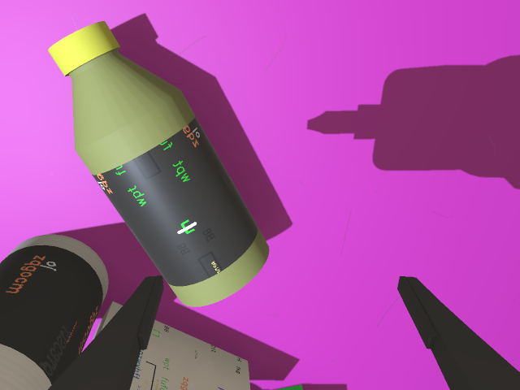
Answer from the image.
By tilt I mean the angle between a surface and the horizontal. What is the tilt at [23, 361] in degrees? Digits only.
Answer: 90
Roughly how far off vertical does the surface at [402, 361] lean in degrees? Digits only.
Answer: 90
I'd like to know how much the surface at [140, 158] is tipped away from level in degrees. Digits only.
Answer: 6
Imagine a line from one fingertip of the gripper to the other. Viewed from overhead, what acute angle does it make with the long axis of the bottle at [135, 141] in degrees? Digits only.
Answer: 62
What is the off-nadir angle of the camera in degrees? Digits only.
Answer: 21
